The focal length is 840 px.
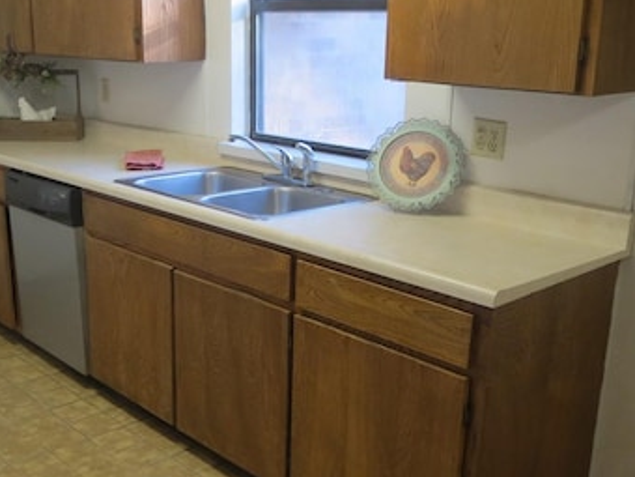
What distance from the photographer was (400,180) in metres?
2.56

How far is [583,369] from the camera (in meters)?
2.25

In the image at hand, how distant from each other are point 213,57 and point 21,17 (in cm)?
112

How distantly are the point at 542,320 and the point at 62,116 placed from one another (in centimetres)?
280

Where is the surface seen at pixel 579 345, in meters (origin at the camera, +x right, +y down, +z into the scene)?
(0.67, 0.28, 2.20)

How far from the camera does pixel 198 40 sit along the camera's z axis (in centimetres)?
335

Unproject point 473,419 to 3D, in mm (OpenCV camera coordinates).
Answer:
(358, 419, 1944)

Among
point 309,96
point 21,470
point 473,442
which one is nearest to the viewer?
point 473,442

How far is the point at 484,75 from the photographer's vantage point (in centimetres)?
210

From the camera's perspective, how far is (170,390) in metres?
2.82

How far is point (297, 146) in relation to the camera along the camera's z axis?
9.72ft

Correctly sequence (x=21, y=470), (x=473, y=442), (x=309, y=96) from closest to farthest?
(x=473, y=442), (x=21, y=470), (x=309, y=96)

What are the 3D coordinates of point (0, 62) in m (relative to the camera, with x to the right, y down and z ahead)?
(-1.56, -0.86, 4.05)

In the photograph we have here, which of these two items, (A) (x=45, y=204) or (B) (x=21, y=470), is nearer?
(B) (x=21, y=470)

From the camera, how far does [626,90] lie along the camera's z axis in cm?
207

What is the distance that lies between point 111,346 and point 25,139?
1.38m

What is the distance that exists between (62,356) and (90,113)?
133 cm

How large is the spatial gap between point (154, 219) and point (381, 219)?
781 millimetres

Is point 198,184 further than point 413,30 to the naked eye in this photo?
Yes

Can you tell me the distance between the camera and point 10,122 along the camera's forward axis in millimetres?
3927

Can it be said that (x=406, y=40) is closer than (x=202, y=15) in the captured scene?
Yes

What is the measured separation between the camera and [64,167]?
10.6 feet

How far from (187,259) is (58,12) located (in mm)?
1602
